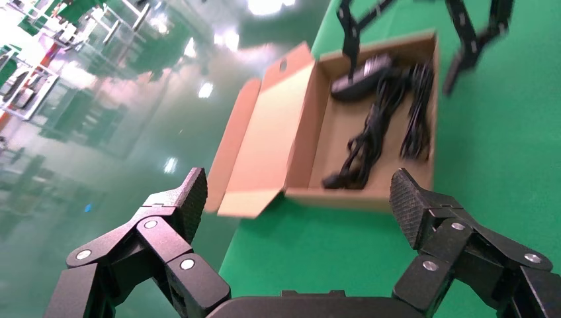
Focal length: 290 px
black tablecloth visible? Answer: no
What distance separates the black mouse from the camera, in centimeters? Write 'can't see it' for anything that's not in the picture. Answer: 44.3cm
